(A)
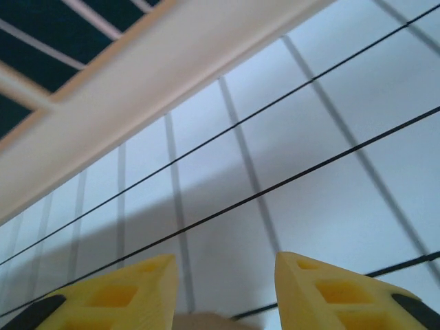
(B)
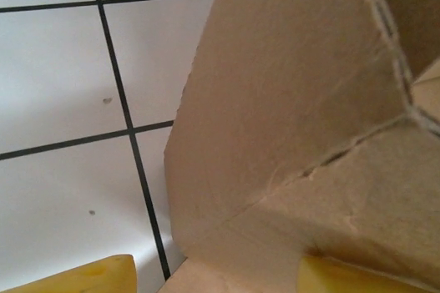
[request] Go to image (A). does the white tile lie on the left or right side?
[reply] Right
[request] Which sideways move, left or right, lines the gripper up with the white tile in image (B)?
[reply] Left
